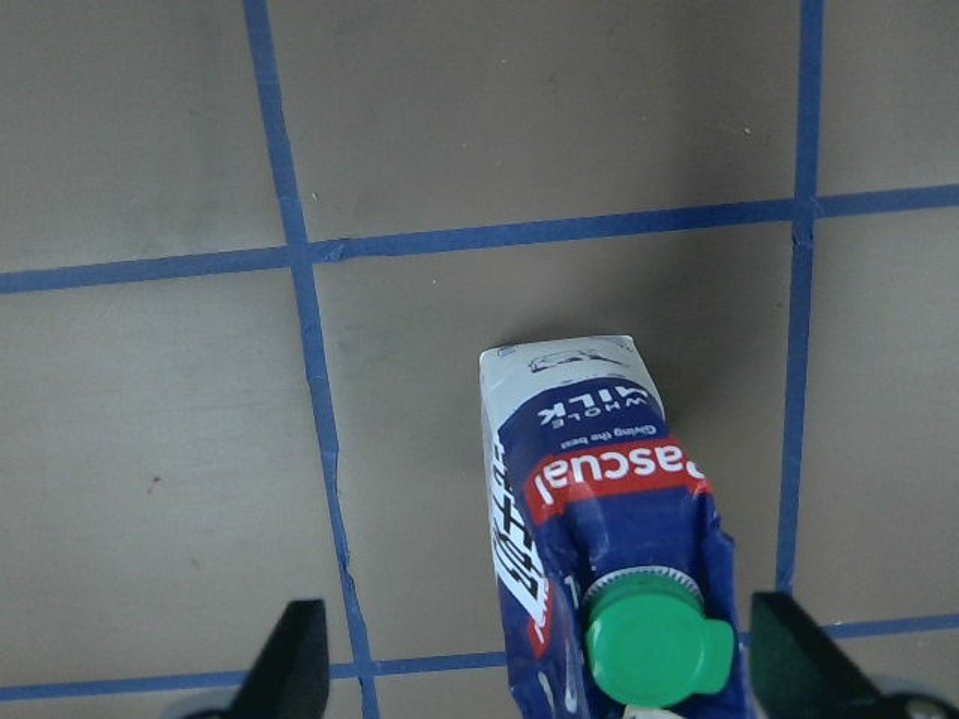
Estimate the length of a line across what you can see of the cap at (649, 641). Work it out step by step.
Actual size ≈ 3.6 cm
Endpoints: (585, 641), (734, 641)
Size in pixels = 734 - 585 = 149 px
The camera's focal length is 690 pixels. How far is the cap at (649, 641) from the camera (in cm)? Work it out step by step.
Depth = focal length · actual size / size in pixels = 690 · 3.6 / 149 = 16.7 cm
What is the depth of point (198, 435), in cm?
35.7
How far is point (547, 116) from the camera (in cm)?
31.2
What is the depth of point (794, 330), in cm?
34.2
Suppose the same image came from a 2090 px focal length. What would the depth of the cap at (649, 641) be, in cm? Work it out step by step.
Depth = focal length · actual size / size in pixels = 2090 · 3.6 / 149 = 50.5 cm
